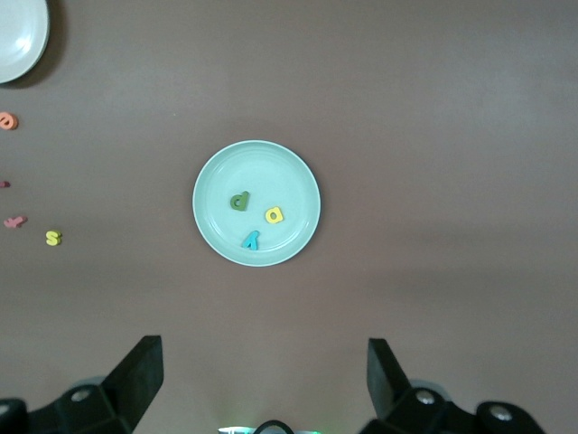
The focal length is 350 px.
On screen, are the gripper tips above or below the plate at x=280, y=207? Below
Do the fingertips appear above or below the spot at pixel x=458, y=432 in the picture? Above
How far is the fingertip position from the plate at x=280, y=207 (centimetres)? About 40.6cm
